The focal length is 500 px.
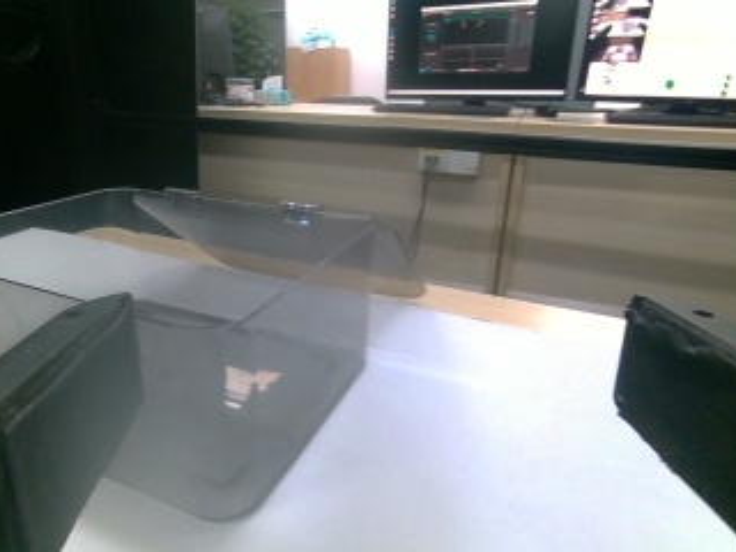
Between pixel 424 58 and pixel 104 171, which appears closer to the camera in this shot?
pixel 104 171

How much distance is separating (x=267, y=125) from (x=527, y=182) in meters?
0.733

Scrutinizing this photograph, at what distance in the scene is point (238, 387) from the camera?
0.197 meters

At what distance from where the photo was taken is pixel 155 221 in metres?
0.395

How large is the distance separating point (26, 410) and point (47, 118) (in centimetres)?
171.3

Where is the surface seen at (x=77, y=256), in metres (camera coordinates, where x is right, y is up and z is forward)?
(-0.220, 0.015, 0.361)

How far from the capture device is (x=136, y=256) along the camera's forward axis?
412 millimetres

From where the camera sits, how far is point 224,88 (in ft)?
6.874

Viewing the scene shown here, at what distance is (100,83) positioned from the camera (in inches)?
54.60

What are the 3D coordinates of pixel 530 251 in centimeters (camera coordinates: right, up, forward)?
(47.1, 7.1, 149.7)

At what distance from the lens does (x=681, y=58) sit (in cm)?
144.8

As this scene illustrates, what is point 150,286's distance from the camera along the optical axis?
427 mm

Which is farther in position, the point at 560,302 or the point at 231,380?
the point at 560,302

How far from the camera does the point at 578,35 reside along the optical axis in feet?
5.025

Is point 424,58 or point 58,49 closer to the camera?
point 58,49

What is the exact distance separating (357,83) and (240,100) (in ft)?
6.965

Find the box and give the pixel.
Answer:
[146,334]

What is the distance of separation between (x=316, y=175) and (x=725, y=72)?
1.178 meters
